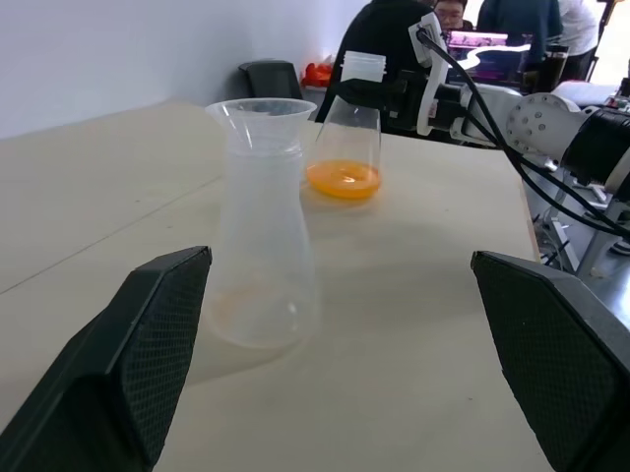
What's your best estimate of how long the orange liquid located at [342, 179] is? ~8cm.
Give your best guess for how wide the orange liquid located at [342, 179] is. ~4cm.
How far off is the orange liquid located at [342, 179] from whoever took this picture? ~42cm.
